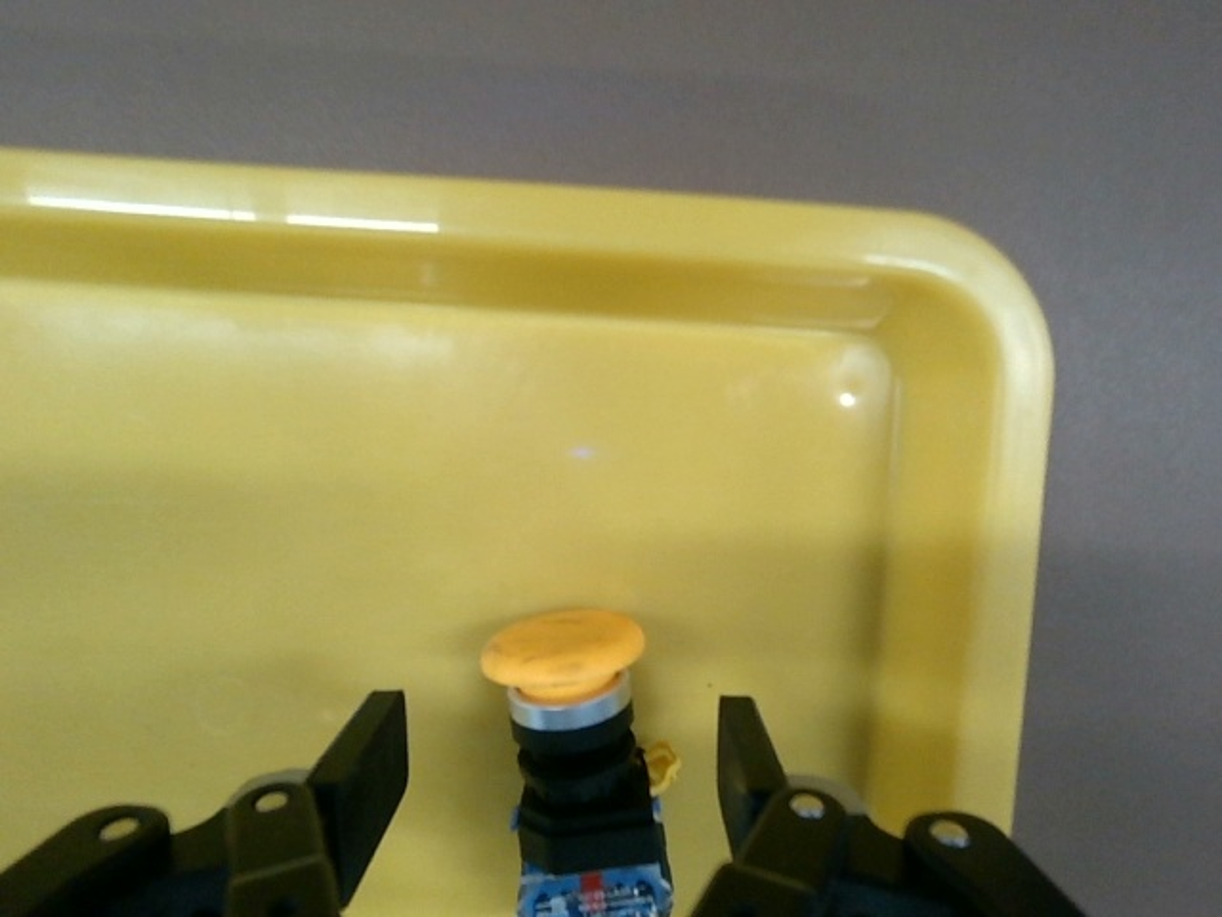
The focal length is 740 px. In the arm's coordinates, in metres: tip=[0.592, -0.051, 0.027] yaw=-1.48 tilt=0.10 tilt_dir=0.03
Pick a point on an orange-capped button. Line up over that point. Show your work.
Orange-capped button: at (569, 736)
Where the gripper would land: (567, 727)
Gap right in the picture ≈ 0.001 m
Gap up in the picture ≈ -0.002 m
Picture right, in the arm's axes = (cos(yaw), sin(yaw)) = (cos(-1.48), sin(-1.48)) = (0.091, -0.996)
Picture up, in the arm's axes = (-sin(yaw), cos(yaw)) = (0.996, 0.091)
Move = gap right * picture right + gap up * picture up = 0.001 * (0.091, -0.996) + (-0.002) * (0.996, 0.091) = (-0.002, -0.001) m
Goal = tip + move = (0.592, -0.051) + (-0.002, -0.001) = (0.590, -0.052) m
Distance to move = sqrt((-0.002)^2 + (-0.001)^2) = 0.002 m
Lined up before moving (within 0.02 m)? 0.002 < 0.02, so yes
